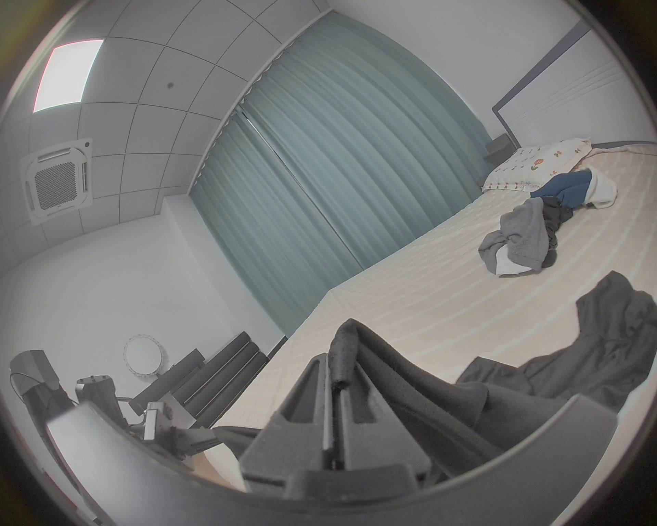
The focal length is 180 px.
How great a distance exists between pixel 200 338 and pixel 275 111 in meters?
2.895

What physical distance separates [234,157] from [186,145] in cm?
72.3

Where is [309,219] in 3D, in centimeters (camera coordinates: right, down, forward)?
(-18.8, -44.7, 180.3)

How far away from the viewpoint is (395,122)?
4.000ft

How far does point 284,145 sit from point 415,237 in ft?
5.263

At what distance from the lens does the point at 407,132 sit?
1218 mm

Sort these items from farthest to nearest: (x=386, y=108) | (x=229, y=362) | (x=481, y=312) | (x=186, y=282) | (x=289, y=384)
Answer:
(x=186, y=282) → (x=229, y=362) → (x=386, y=108) → (x=289, y=384) → (x=481, y=312)

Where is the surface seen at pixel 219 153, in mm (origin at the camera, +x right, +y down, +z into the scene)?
(-1470, -1484, 1941)

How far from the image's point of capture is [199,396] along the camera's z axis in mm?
1320

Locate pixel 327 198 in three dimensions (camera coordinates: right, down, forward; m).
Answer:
(0.004, -0.628, 1.662)

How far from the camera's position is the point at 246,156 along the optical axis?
1.810m

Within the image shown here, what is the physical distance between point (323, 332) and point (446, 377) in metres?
0.649

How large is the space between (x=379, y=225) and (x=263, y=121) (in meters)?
1.730

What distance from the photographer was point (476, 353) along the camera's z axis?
24.6 centimetres

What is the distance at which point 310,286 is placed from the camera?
2082 millimetres

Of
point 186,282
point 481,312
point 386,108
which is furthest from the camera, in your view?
point 186,282

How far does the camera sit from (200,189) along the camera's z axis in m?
2.291

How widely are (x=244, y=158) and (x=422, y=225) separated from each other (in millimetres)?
2095

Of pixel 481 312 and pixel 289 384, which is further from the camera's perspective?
pixel 289 384

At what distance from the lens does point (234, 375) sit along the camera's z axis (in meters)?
1.755

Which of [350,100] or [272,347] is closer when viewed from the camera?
[350,100]

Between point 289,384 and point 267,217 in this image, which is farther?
point 267,217

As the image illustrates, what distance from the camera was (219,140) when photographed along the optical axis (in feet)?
6.163
